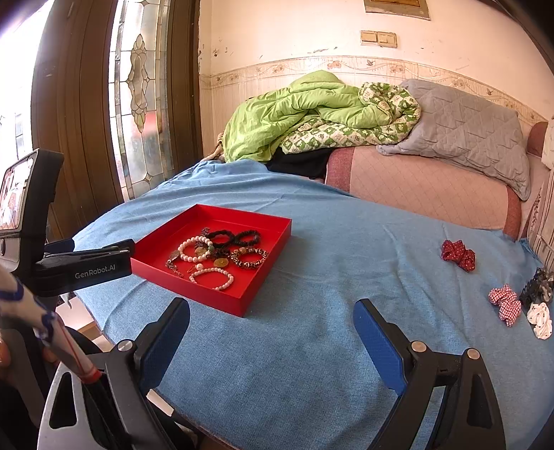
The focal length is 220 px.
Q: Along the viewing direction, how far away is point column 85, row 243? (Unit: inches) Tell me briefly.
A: From where the picture was taken, point column 85, row 243 is about 15.3 inches away.
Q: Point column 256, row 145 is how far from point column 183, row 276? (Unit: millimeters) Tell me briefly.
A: Measured point to point, point column 183, row 276 and point column 256, row 145 are 650 millimeters apart.
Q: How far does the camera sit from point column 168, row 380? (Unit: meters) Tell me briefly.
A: Point column 168, row 380 sits 0.169 meters from the camera.
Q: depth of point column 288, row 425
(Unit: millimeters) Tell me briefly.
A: Measured from the camera, point column 288, row 425 is 134 millimeters away.
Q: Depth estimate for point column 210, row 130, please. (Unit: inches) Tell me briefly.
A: The distance between the lens and point column 210, row 130 is 51.7 inches.
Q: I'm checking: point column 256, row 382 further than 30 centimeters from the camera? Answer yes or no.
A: no
